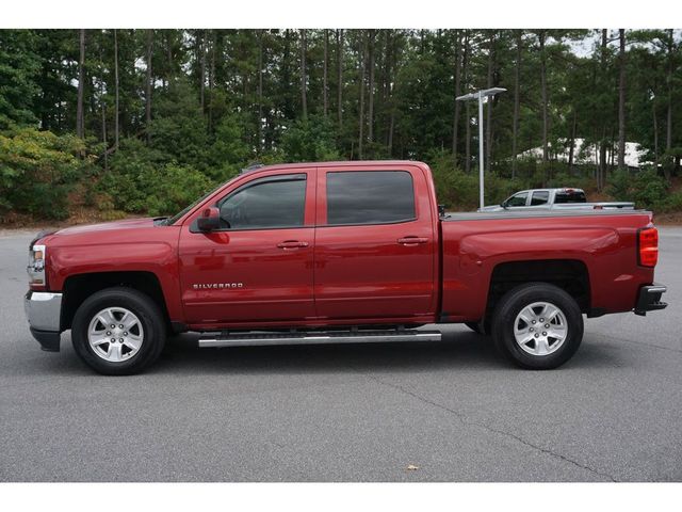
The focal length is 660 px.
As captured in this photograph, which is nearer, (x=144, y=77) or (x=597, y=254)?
(x=597, y=254)

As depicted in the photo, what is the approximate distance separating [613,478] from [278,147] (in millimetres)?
45286

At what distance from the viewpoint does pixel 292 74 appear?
60.1 meters

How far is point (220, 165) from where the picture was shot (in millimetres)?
43906

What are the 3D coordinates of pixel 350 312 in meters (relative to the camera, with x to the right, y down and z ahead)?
(0.08, 0.52, 6.19)

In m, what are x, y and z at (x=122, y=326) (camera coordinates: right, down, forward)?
(-2.04, 0.66, 6.14)

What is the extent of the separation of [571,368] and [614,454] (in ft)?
7.35

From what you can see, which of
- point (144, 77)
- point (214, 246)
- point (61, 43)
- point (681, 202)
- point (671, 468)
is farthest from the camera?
point (144, 77)

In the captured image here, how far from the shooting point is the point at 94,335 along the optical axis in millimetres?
6105

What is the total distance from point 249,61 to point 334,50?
992 cm

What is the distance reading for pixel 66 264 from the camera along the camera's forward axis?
604cm

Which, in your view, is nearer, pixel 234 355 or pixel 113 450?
pixel 113 450

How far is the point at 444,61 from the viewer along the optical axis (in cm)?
5662

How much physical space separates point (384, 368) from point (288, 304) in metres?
1.16

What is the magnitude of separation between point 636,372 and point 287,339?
10.6 feet

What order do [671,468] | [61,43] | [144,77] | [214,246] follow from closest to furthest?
1. [671,468]
2. [214,246]
3. [61,43]
4. [144,77]

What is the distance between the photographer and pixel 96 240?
6.11 m

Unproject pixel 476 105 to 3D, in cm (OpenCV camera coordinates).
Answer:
(1150, -1276, 5588)

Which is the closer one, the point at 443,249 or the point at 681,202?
the point at 443,249

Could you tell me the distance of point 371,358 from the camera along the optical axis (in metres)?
6.84

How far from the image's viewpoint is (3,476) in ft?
12.6

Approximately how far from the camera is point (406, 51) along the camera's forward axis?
58.9m

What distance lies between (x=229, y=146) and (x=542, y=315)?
39967mm
